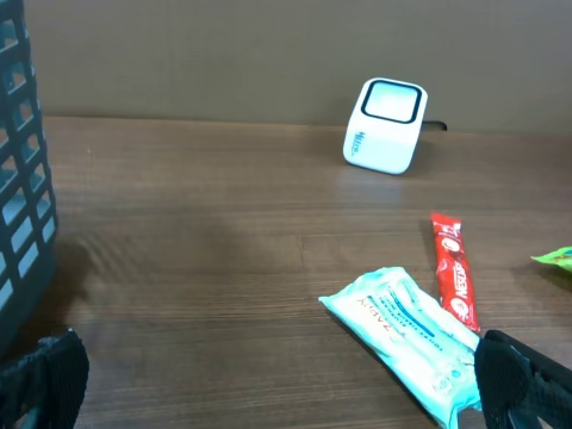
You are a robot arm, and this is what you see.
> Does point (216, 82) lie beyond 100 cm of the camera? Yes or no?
no
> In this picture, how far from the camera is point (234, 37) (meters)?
0.54 m
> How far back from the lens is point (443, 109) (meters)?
0.63 m
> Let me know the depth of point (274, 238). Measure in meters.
0.39 m
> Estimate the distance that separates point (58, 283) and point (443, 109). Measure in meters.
0.59 m
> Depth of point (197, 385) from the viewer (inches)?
10 in
